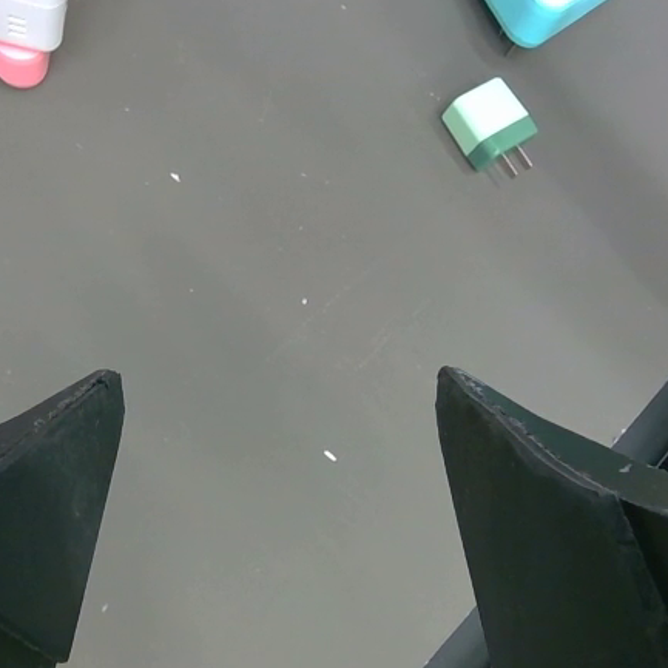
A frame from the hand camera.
(1) As seen in the frame, on which horizontal side of the small green plug are the fingertips?
Solution: Left.
(2) i'm wondering: would 0.37 metres forward leave the fingertips short of the small green plug? (yes/no)
Solution: No.
